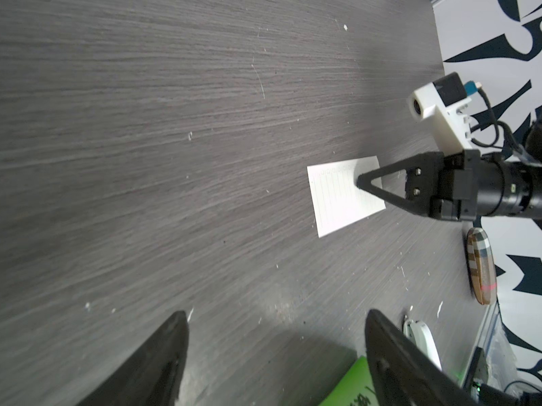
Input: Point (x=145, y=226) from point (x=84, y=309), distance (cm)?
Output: 5.0 cm
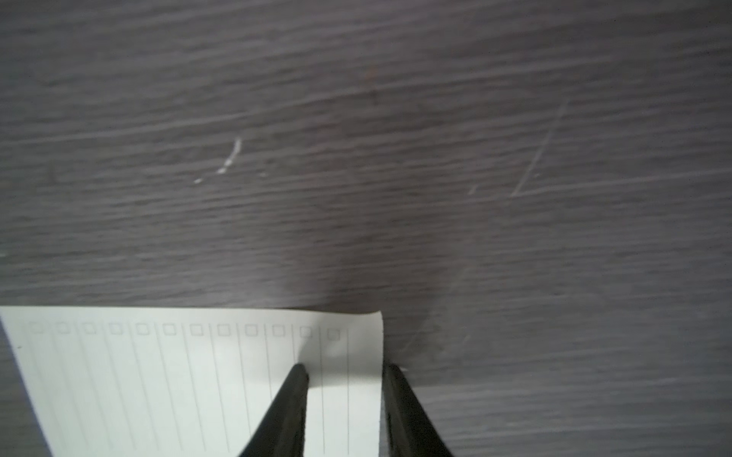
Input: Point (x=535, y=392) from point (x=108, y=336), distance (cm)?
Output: 16.0 cm
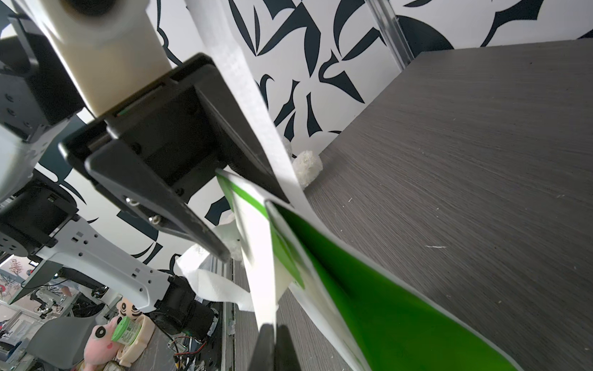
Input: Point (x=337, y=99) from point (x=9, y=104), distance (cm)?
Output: 67.0 cm
